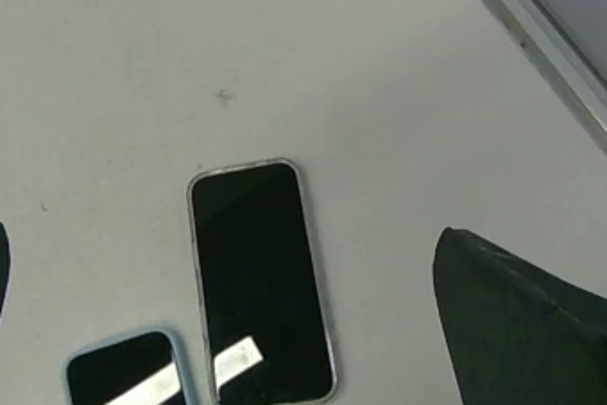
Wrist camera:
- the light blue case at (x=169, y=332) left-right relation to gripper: left
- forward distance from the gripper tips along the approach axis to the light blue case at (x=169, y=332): 0.115 meters
